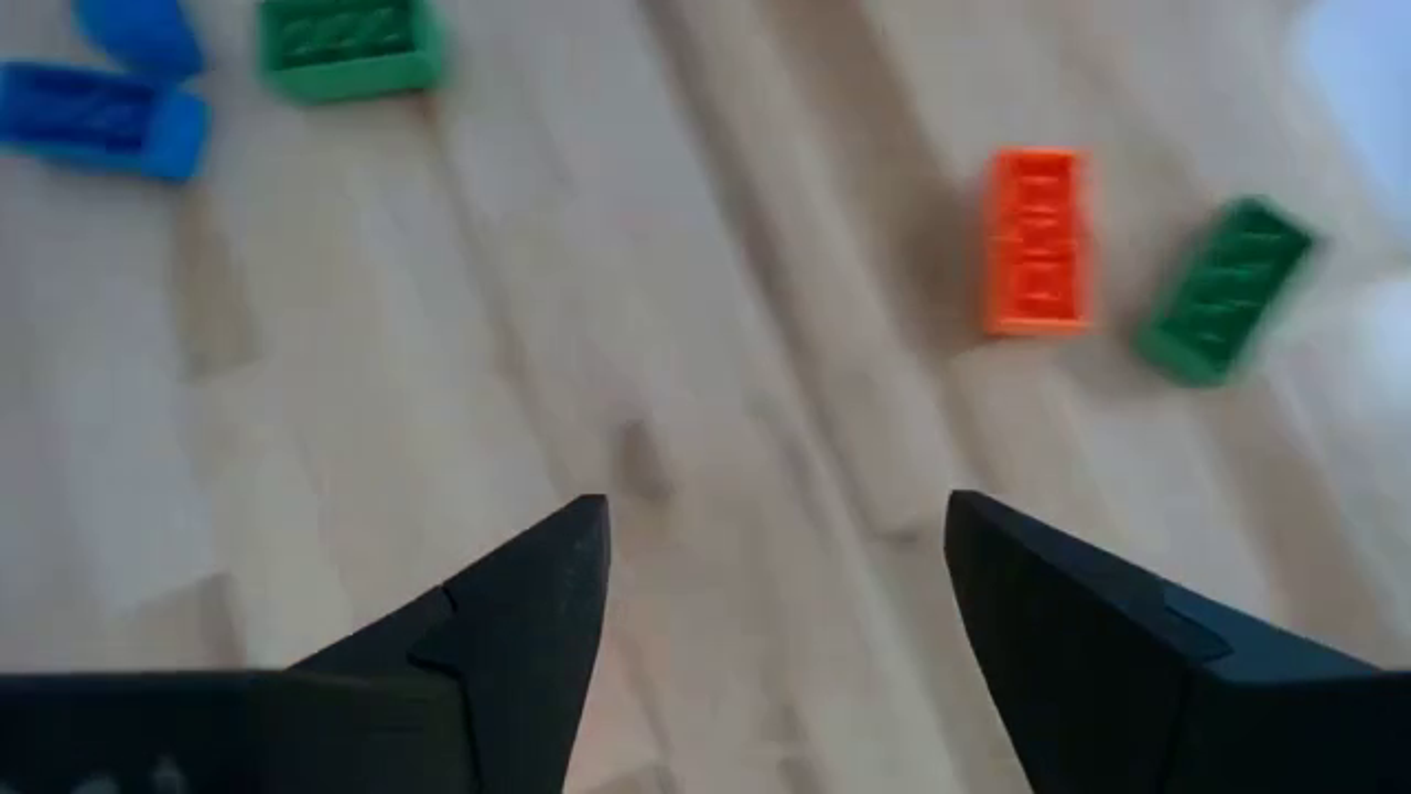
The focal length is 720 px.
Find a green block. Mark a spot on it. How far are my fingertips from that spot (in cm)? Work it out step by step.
Where the fingertips would meet: pixel (786, 520), depth ≈ 10.9 cm
Green block: pixel (1198, 334), depth ≈ 24.6 cm
Forward = object depth - fingertip depth = 24.6 - 10.9 = 13.7 cm
Right of the fingertips ≈ 15.7 cm
Down from the fingertips ≈ -4.1 cm
Distance = sqrt(forward^2 + right^2 + down^2) = sqrt(13.7^2 + 15.7^2 + (-4.1)^2) = 21.2 cm
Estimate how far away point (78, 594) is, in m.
0.26
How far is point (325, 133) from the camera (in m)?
0.28
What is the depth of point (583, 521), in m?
0.10
